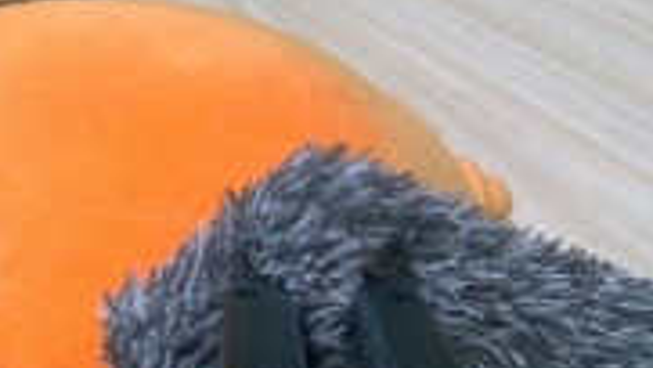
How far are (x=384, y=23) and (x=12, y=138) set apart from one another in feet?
0.715

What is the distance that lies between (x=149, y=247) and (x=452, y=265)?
0.048 metres

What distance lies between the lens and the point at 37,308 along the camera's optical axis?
11.6 cm

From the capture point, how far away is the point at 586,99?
283 millimetres

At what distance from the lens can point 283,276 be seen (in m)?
0.106

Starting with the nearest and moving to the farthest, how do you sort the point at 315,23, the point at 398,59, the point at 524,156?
the point at 524,156, the point at 398,59, the point at 315,23

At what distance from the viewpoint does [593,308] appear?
123mm

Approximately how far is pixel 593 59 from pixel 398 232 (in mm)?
206

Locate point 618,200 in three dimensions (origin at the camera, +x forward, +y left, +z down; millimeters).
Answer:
(245, -86, 6)

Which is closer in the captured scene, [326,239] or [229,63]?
[326,239]

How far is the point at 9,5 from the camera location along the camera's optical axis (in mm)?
162

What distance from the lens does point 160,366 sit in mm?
98

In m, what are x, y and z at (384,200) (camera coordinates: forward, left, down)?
(0.119, -0.008, 0.003)

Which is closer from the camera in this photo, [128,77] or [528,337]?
[528,337]

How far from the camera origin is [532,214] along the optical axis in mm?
242

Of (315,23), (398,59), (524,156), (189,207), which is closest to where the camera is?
(189,207)

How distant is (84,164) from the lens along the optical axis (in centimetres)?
13.2

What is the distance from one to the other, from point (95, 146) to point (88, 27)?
3.0 cm

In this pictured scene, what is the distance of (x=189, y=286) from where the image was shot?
106mm

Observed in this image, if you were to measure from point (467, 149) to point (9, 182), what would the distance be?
0.170 m

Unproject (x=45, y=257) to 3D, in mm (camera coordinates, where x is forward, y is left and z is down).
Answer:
(121, 45, 12)
